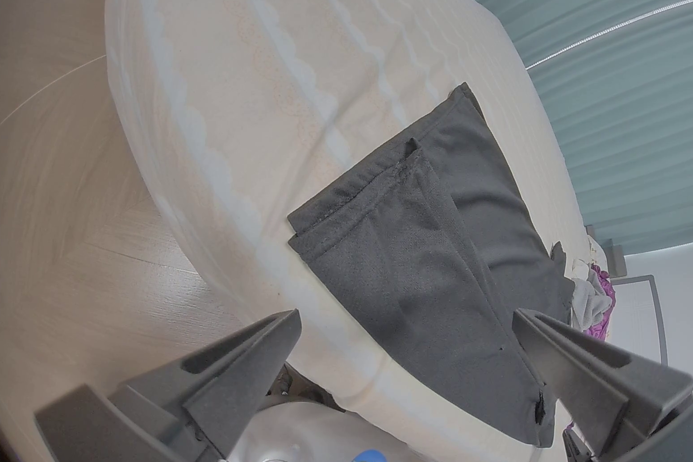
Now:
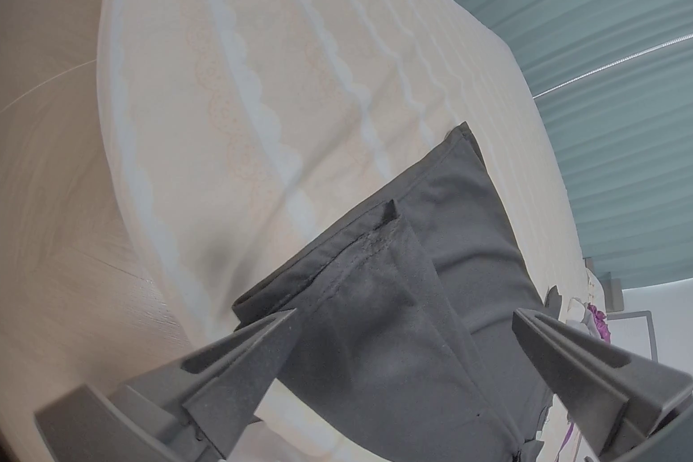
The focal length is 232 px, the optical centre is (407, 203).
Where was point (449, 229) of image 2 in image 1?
[460, 172]
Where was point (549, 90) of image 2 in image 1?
[543, 60]
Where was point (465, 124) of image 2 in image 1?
[465, 84]
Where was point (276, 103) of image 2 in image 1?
[308, 58]
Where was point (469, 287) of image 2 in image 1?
[482, 226]
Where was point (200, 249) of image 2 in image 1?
[252, 174]
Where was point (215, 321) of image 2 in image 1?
[267, 239]
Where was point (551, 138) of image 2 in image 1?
[546, 108]
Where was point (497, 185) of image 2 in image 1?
[498, 142]
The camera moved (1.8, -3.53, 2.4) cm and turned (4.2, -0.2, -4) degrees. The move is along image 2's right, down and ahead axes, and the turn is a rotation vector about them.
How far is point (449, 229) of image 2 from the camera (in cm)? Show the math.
Match in image 1: (460, 172)
Lens distortion: small
With the camera's turn undone = (460, 172) rotated by (-4.2, 0.2, 4) degrees = (462, 193)
Parallax in y = 193 - 229 = -36 px
Pixels from centre = 193 - 203 = -10 px
Depth = (focal length · move down - pixels from centre · move ahead) / parallax = (232 · (-3.53) - (-10) · 2.4) / (-36) = (-818.96 - (-24)) / (-36) = -794.96 / (-36) = 22.1 cm
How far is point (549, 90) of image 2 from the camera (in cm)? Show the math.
Match in image 1: (543, 60)
Lens distortion: too large to triangulate
Depth ≈ 127.3 cm
